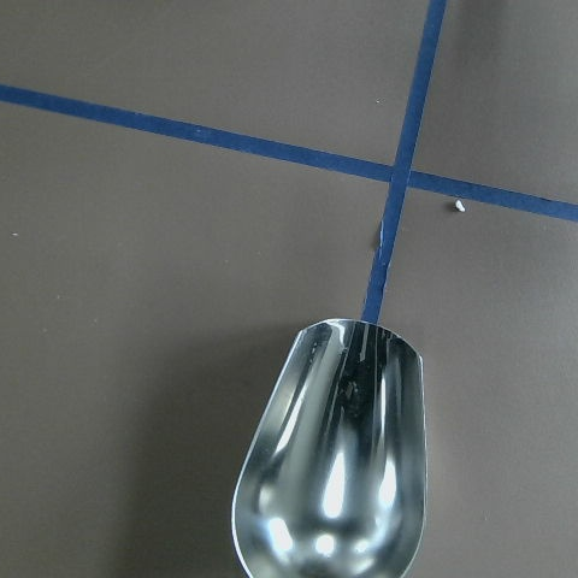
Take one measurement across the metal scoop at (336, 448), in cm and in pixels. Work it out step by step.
Real size: about 9.3 cm
Endpoints: (251, 448), (424, 448)
Size in pixels = 424 - 251 = 173 px
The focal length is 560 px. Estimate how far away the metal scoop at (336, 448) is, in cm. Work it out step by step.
Depth = focal length * real size / size in pixels = 560 * 9.3 / 173 = 30.1 cm
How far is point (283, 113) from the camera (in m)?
0.33
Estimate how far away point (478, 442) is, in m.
0.33
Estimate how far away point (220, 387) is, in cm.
32.4
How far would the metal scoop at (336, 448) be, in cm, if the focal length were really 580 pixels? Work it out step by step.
Depth = focal length * real size / size in pixels = 580 * 9.3 / 173 = 31.2 cm
